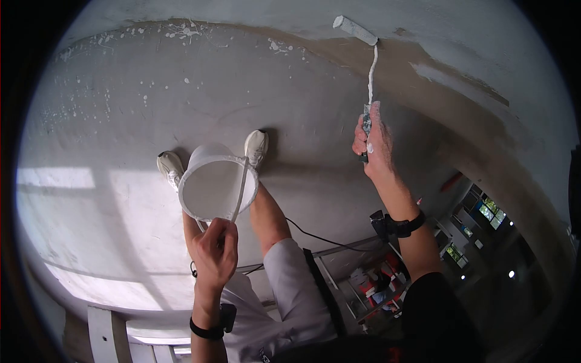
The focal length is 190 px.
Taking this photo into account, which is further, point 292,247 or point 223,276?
point 292,247

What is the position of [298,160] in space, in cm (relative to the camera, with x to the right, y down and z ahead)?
(-1.3, -17.9, 104.7)

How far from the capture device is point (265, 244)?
1.785 ft

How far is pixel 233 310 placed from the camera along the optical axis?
0.308 m

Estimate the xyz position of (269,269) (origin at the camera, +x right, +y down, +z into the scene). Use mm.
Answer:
(-89, 218, 488)

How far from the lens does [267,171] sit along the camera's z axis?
98.4cm

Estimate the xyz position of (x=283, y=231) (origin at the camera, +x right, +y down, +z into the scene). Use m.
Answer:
(-0.054, 0.126, 0.584)

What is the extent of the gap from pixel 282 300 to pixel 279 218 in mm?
273

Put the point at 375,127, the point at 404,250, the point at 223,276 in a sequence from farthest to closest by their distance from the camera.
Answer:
the point at 404,250
the point at 375,127
the point at 223,276

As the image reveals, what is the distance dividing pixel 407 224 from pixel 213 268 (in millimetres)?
348

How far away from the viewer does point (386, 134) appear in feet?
0.948

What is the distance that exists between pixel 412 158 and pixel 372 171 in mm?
1833

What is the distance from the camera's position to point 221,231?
273mm

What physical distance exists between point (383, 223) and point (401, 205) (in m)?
0.062

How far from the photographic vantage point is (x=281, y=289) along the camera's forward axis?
0.449m

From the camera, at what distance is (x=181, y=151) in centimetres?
70.5

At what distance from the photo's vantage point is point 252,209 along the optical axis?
2.158ft

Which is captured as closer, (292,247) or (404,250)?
(404,250)

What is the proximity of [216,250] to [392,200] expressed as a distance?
315 millimetres

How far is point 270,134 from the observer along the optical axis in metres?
0.854

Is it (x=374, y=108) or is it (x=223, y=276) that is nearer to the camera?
(x=223, y=276)

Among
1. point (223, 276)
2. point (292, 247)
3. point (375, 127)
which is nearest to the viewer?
point (223, 276)

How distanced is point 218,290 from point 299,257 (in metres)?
0.277
